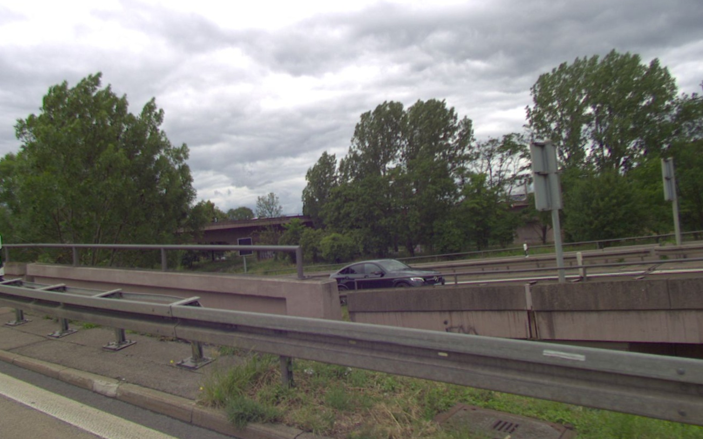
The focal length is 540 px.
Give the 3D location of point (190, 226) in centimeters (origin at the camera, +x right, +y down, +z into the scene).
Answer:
(-527, 22, 1710)

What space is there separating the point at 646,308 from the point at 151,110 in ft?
42.9

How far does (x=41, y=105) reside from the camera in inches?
621

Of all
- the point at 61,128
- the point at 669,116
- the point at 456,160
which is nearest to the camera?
the point at 61,128

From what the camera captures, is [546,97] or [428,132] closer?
[546,97]

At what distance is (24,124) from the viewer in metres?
14.7

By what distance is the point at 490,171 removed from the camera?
3041 inches

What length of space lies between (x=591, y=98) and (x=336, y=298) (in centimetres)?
5591

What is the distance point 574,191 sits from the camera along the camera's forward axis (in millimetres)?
60155

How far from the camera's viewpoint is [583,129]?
6399 centimetres

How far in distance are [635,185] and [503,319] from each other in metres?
52.7

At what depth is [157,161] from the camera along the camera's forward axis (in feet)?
48.6

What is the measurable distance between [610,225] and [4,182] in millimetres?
48740

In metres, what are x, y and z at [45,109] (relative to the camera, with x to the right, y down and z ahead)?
(-9.56, -3.35, 15.89)

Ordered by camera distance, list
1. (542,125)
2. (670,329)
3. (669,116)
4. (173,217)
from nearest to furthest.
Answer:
(670,329), (173,217), (669,116), (542,125)

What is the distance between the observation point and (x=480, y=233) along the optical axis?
215 ft

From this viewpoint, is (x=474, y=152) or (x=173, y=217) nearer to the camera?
(x=173, y=217)

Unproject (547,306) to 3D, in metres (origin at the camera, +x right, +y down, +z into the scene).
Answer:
(4.24, 1.85, 12.33)

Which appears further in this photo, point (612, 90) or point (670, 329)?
point (612, 90)

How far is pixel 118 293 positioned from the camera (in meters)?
7.56

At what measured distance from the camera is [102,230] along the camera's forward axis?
1340 centimetres

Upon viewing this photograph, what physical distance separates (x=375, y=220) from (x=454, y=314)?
53.9 m

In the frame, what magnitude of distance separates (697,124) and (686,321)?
64.0 m
